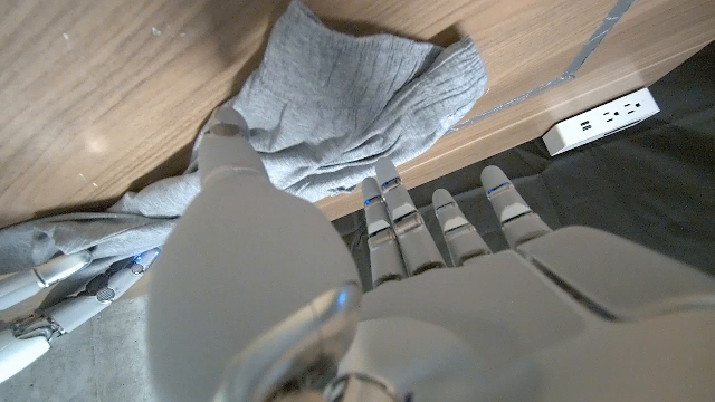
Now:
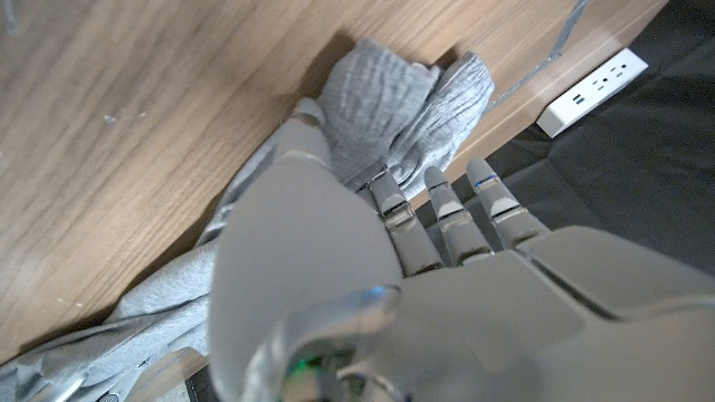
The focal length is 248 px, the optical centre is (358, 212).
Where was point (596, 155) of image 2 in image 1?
[585, 183]
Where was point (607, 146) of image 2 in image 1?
[598, 178]
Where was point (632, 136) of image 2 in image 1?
[623, 175]
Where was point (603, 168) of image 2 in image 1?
[588, 197]
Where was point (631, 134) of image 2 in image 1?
[623, 172]
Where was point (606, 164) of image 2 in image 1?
[591, 194]
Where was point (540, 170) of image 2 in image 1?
[532, 183]
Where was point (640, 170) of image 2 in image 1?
[619, 207]
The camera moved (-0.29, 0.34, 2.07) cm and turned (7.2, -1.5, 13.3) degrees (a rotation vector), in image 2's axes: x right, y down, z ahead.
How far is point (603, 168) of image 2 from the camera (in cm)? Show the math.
Same point in image 1: (588, 197)
Lens distortion: small
Without the rotation = (588, 197) rotated by (-7.2, 1.5, -13.3) degrees = (591, 174)
Parallax in x = 591 - 603 = -12 px
Pixels from centre = 591 - 358 = 233 px
Depth = (focal length * move right - pixels from centre * move ahead) / parallax = (248 * (-0.29) - 233 * 2.07) / (-12) = (-71.92 - 482.31) / (-12) = -554.23 / (-12) = 46.2 cm
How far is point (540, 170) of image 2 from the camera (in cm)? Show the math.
Same point in image 1: (532, 183)
Lens distortion: small
Without the rotation = (532, 183) rotated by (-7.2, 1.5, -13.3) degrees = (531, 174)
Parallax in x = 531 - 540 = -9 px, too small to triangulate
Depth by eye: about 49.8 cm
